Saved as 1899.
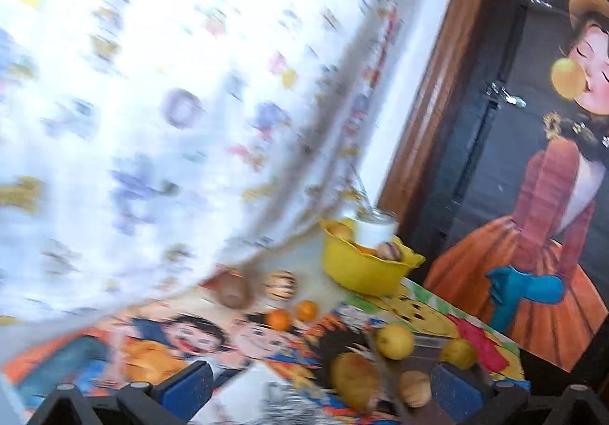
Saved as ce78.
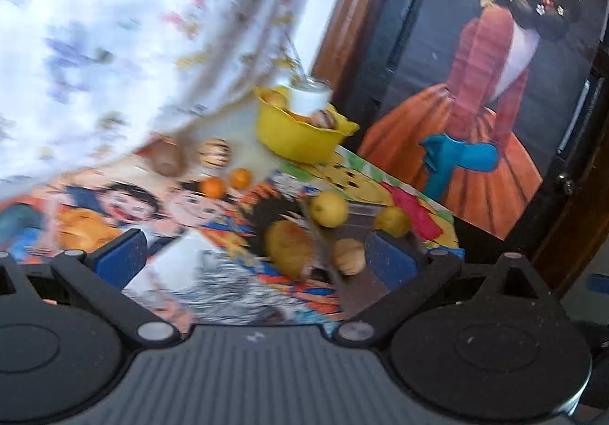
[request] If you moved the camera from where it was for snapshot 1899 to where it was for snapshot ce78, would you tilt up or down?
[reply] down
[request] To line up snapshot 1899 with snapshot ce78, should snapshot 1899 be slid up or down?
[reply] up
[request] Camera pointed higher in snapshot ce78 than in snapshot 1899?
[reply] no
